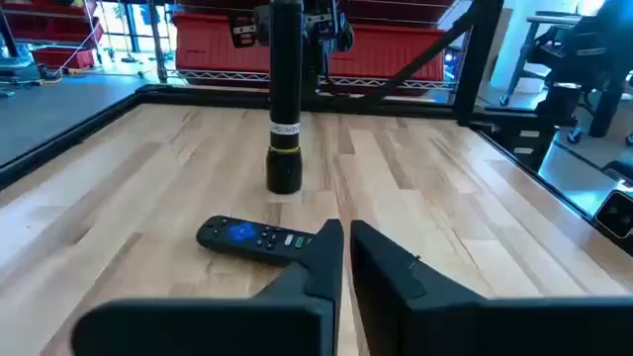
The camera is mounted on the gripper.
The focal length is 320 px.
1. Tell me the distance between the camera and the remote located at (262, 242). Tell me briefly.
12.7 inches or so.
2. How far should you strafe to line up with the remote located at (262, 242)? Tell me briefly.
2.7 inches left, approximately.
